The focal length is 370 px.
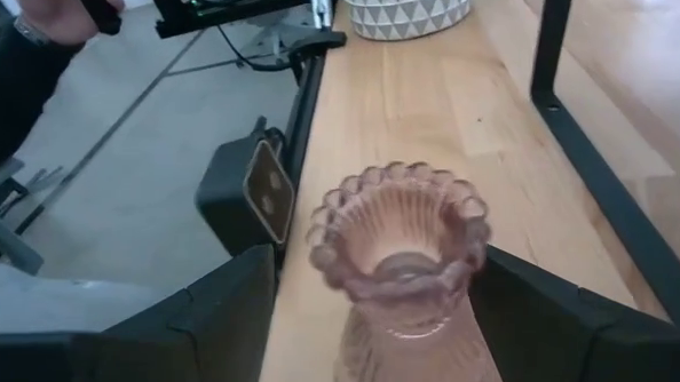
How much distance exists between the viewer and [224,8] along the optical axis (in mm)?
549

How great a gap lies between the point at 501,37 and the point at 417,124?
13.6cm

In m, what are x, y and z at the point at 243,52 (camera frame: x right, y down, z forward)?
(-0.739, -1.061, 2.821)

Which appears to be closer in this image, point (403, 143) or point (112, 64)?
point (403, 143)

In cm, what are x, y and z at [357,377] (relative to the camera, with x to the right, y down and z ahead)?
(0.7, 7.3, 14.4)

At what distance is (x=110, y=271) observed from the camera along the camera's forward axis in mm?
1433

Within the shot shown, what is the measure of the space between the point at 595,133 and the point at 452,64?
12.9 centimetres

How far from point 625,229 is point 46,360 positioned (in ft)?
0.66

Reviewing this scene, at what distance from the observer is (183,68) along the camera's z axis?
2.94 metres

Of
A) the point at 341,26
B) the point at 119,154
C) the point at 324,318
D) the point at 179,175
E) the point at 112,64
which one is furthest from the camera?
the point at 112,64

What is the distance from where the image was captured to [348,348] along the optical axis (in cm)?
15.3

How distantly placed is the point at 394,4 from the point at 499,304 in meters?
0.32

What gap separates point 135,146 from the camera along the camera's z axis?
2.14 meters

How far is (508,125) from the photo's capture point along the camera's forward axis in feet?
0.77

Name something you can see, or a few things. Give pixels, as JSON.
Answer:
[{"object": "brownish glass holder", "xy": [408, 285]}]

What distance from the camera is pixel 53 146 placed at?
7.847 ft

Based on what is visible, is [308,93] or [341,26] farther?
[341,26]

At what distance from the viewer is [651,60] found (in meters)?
0.25
